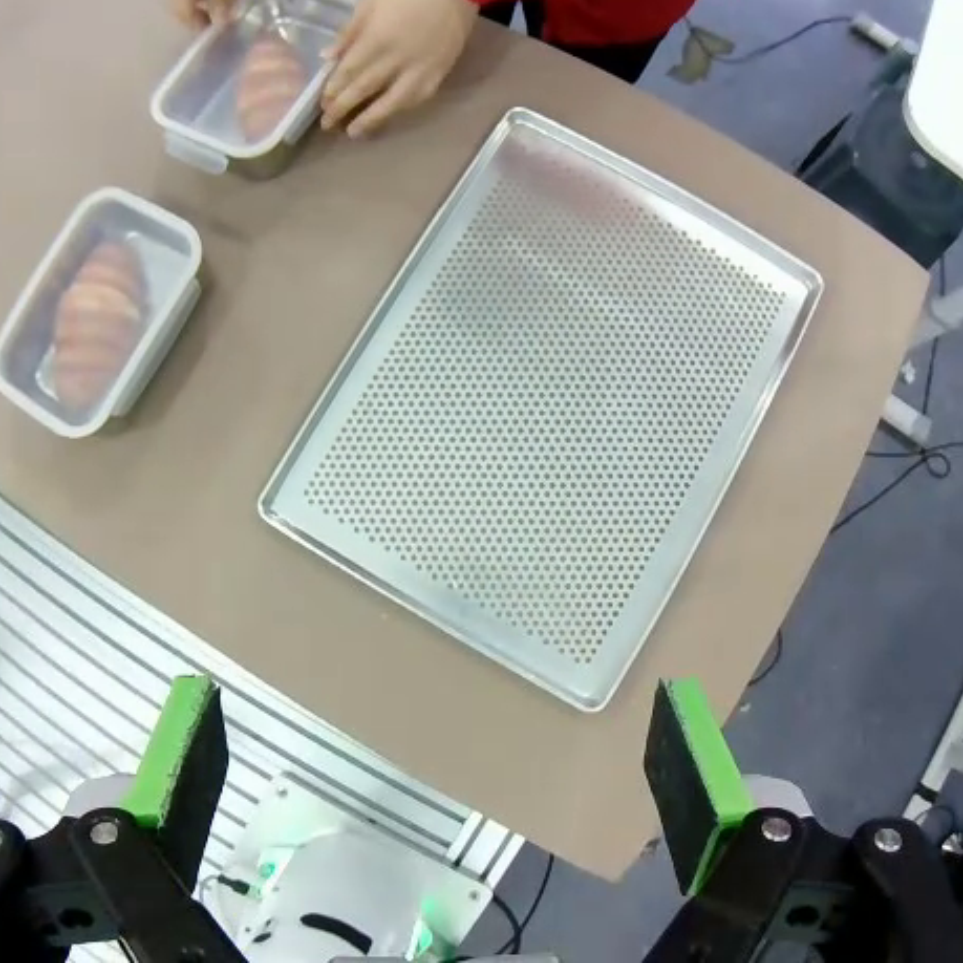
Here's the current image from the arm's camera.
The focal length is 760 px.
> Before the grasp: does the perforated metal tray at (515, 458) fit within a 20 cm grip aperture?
No
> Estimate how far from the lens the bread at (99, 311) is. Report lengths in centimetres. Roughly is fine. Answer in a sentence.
The estimated depth of the bread at (99, 311) from the camera is 57 cm.
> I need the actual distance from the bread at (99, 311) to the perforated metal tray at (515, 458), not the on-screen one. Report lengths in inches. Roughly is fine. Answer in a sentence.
Between the bread at (99, 311) and the perforated metal tray at (515, 458), the distance is 14 in.
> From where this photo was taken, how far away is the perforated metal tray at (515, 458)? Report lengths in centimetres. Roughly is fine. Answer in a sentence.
The perforated metal tray at (515, 458) lies at roughly 58 cm from the camera.
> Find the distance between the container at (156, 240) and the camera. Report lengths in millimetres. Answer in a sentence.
From the lens, the container at (156, 240) is about 604 mm away.
